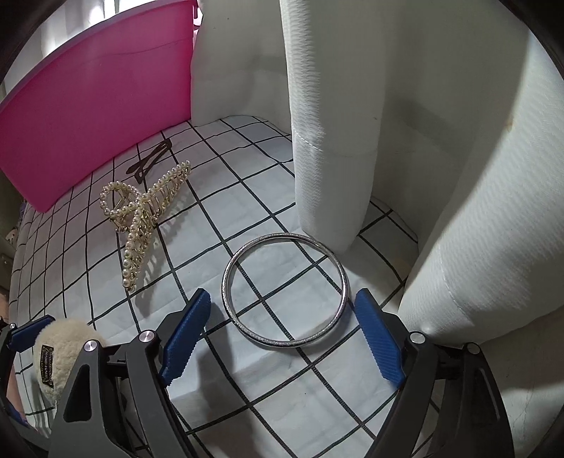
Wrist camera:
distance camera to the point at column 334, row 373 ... 9.5cm.
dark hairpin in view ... Y.
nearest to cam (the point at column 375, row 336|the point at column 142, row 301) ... The point at column 375, row 336.
